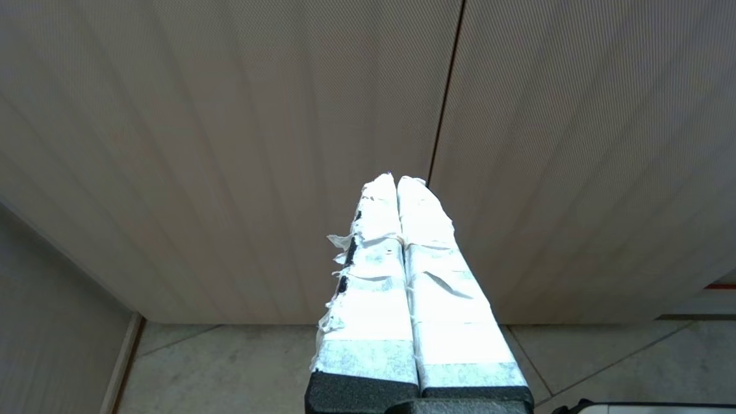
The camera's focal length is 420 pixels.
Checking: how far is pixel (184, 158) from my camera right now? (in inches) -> That's 14.2 in.
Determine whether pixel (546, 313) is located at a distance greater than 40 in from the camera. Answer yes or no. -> no
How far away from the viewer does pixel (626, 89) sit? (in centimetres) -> I'd say 30.4 cm.
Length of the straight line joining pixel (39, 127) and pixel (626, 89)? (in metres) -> They're about 0.448 m apart.
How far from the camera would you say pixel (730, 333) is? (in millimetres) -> Roughly 753 mm from the viewpoint.
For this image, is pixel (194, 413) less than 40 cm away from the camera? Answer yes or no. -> no
